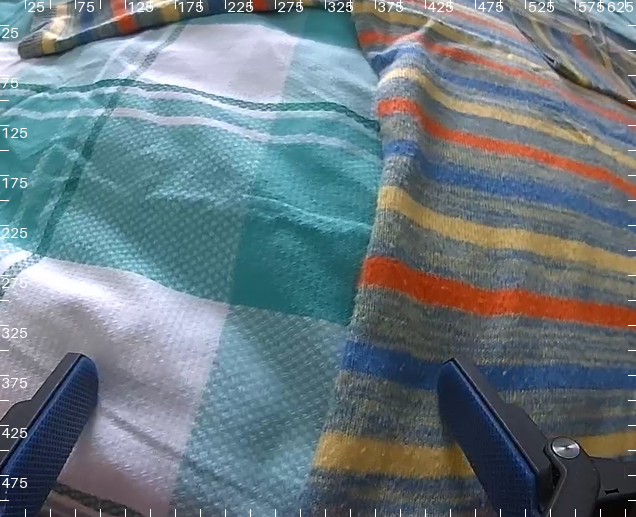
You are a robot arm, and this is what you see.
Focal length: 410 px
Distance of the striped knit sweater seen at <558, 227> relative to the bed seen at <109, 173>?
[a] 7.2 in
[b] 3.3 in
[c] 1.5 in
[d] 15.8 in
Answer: [a]
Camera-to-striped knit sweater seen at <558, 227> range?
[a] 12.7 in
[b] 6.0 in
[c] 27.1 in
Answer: [b]
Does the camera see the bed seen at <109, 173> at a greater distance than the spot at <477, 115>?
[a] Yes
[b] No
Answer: [b]
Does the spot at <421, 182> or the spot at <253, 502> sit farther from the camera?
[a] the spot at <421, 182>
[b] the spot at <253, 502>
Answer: [a]
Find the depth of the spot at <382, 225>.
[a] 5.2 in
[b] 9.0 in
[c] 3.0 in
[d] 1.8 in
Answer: [a]
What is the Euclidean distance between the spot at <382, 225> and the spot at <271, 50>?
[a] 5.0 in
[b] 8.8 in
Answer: [a]
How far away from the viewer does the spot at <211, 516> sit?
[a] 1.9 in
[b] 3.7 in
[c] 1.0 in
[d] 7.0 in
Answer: [b]
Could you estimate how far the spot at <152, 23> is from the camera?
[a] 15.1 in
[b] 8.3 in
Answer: [b]
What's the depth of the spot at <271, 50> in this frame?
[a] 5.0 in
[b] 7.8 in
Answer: [b]
